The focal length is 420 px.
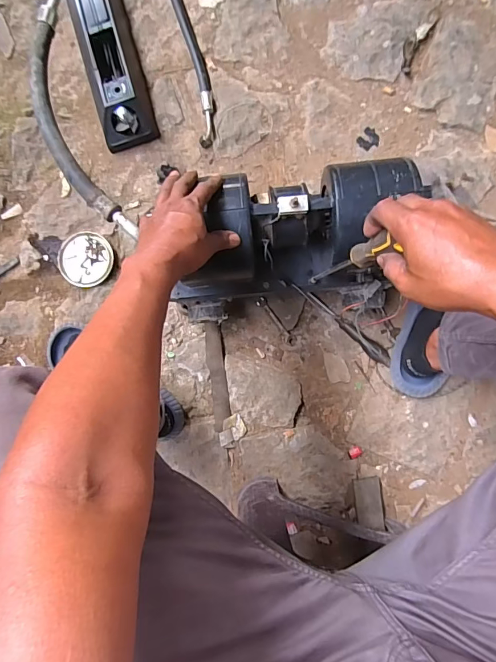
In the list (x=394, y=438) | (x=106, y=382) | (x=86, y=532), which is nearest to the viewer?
(x=86, y=532)

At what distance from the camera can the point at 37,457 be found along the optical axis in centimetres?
23.6

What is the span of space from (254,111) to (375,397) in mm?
584

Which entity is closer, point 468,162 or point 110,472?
point 110,472

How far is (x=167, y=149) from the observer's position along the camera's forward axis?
2.698 feet

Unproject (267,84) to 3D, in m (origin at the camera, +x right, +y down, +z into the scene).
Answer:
(0.036, -0.471, 0.813)

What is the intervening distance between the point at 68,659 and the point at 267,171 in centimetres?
78.7

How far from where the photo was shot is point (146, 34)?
0.828m

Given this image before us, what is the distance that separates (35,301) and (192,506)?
635mm

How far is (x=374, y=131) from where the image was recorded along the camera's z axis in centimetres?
80.3

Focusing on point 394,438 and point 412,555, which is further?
point 394,438

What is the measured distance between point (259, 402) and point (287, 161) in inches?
18.12

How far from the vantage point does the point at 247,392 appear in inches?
30.53

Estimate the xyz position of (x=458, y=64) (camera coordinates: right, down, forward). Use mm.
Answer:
(383, -485, 779)

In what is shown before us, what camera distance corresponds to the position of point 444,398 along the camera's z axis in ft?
2.480

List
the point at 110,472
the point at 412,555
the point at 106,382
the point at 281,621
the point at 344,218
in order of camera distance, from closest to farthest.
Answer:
1. the point at 110,472
2. the point at 106,382
3. the point at 281,621
4. the point at 412,555
5. the point at 344,218

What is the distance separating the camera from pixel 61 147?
51.5 cm

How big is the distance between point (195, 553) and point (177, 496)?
49mm

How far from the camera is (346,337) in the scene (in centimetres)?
78.4

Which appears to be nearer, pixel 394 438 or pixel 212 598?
pixel 212 598

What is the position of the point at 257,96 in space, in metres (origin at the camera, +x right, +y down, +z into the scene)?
(0.019, -0.445, 0.806)

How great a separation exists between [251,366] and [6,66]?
0.768m

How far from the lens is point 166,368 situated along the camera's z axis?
788mm
